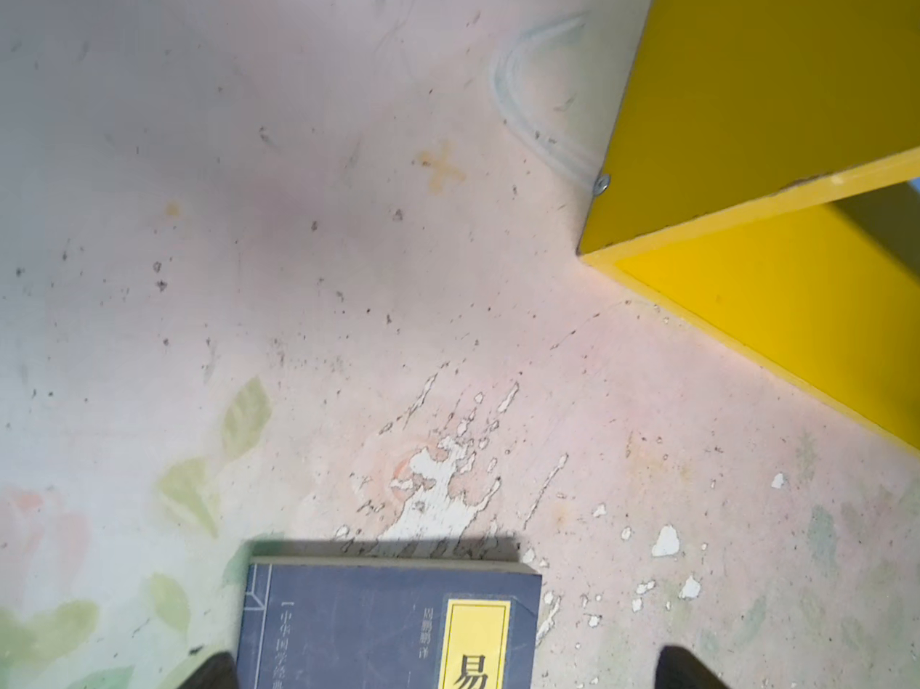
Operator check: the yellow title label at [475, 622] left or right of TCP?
Going by the photo, right.
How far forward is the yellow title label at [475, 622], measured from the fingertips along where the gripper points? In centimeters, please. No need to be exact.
Looks like 9cm.
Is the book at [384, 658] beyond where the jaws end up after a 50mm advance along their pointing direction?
Yes
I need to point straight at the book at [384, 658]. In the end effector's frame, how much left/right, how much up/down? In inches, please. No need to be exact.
The alignment correction needed for the book at [384, 658] in the gripper's frame is 1in to the left and 4in down.
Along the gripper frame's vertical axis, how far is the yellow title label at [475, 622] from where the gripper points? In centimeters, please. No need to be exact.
The up/down move of the end effector in its own frame that lines it up with the yellow title label at [475, 622] is 10cm down.
